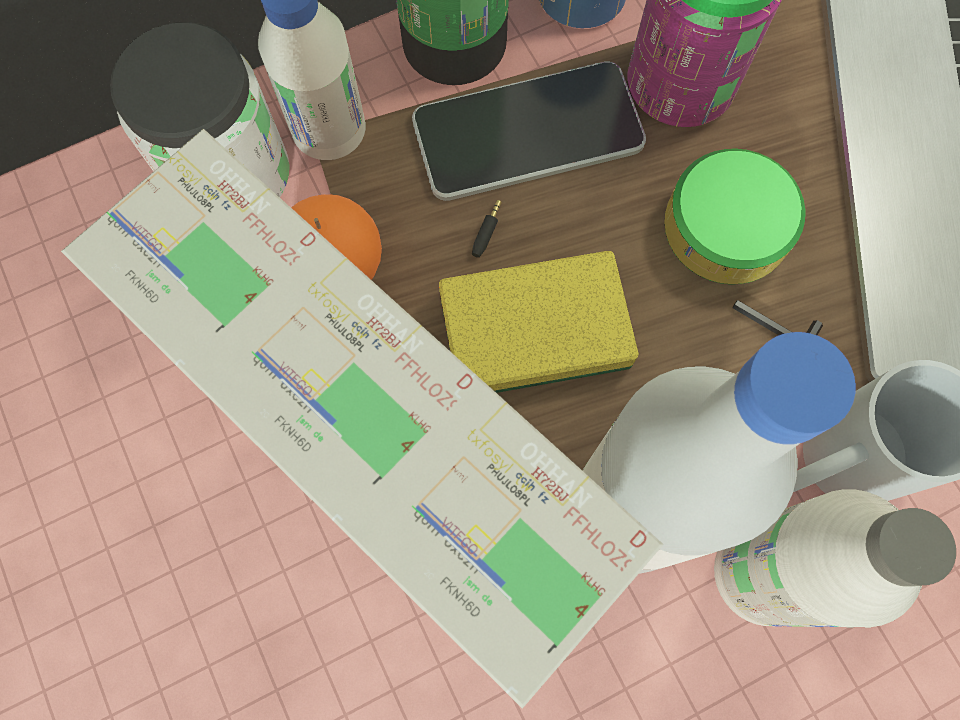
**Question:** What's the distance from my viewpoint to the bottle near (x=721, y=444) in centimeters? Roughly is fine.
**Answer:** 29

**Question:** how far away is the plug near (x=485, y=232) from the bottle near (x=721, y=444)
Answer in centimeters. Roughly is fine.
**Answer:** 32

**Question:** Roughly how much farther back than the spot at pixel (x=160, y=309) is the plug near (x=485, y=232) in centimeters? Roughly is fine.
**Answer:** 33

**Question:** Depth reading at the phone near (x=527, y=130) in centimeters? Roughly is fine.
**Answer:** 61

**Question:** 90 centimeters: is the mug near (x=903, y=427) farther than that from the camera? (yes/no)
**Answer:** No.

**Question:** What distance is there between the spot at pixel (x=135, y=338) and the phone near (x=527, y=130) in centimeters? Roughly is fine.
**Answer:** 30

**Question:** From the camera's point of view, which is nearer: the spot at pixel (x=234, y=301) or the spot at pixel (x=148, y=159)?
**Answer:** spot at pixel (x=234, y=301)

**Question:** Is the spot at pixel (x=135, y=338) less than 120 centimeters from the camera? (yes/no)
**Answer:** Yes.

